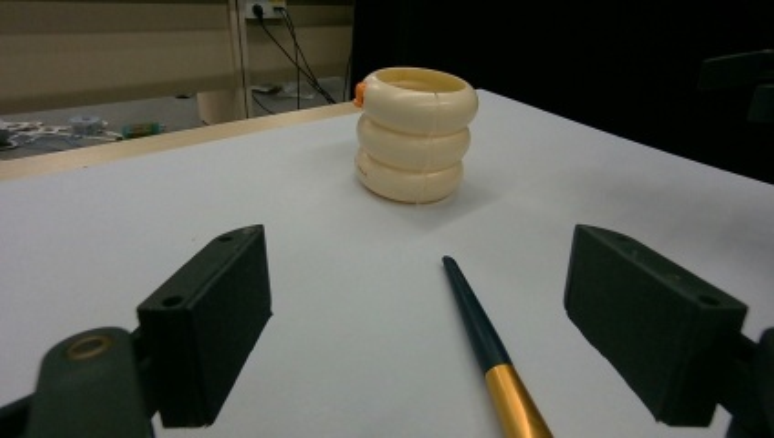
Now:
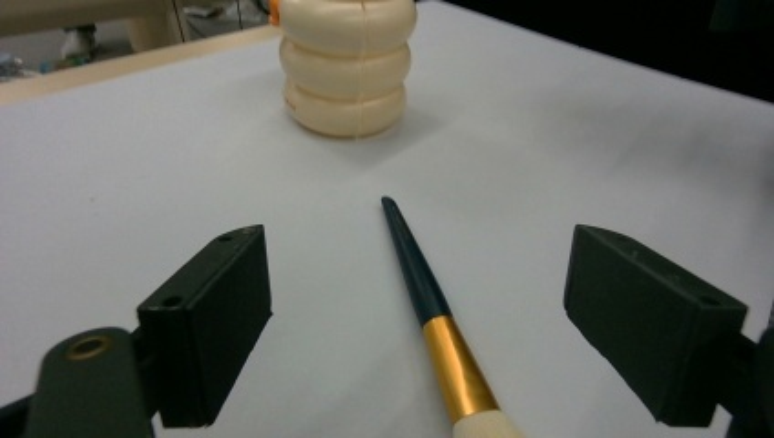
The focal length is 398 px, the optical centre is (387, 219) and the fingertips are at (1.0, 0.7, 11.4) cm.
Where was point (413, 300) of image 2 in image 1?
[474, 347]
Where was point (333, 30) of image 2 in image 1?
[408, 112]
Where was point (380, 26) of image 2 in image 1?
[448, 111]
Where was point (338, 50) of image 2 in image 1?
[410, 128]
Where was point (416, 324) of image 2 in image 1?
[475, 366]
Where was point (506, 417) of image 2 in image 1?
out of view
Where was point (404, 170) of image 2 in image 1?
[462, 234]
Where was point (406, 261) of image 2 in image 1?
[468, 315]
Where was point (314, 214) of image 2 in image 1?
[381, 267]
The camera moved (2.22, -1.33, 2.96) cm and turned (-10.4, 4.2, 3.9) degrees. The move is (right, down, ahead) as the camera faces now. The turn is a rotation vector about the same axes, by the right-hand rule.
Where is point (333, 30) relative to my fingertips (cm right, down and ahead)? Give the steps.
Match in image 1: (408, 112)
Lens distortion: small
Corrected for the turn = (408, 112) rotated by (10.4, -4.2, -3.9) degrees = (369, 29)
Shift in x = 369 − 333 = 36 px
Pixels from centre = 369 − 387 = -18 px
Depth = (focal length × move right − pixels from centre × move ahead) ÷ shift = (398 × 2.22 − (-18) × 2.96) ÷ 36 = (883.56 − (-53.28)) ÷ 36 = 936.84 ÷ 36 = 26.0 cm
Right of the camera ≈ -3.6 cm
Down from the camera ≈ -12.5 cm
From the fingertips = (right, down, depth) − fingertips = (-3.6, -12.5, 26.0) − (1.0, 0.7, 11.4) = (-4.6, -13.2, 14.6) cm
Between the fingers? no
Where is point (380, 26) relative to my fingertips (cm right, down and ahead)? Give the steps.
Match in image 1: (448, 111)
Lens distortion: small
Corrected for the turn = (448, 111) rotated by (10.4, -4.2, -3.9) degrees = (411, 27)
Shift in x = 411 − 380 = 31 px
Pixels from centre = 411 − 387 = 24 px
Depth = (focal length × move right − pixels from centre × move ahead) ÷ shift = (398 × 2.22 − 24 × 2.96) ÷ 31 = (883.56 − 71.04) ÷ 31 = 812.52 ÷ 31 = 26.2 cm
Right of the camera = (x − centre x) × depth ÷ focal length = (380 − 387) × 26.2 ÷ 398 = -0.5 cm
Down from the camera = (y − centre y) × depth ÷ focal length = (26 − 219) × 26.2 ÷ 398 = -12.7 cm
From the fingertips = (right, down, depth) − fingertips = (-0.5, -12.7, 26.2) − (1.0, 0.7, 11.4) = (-1.5, -13.4, 14.8) cm
Between the fingers? no
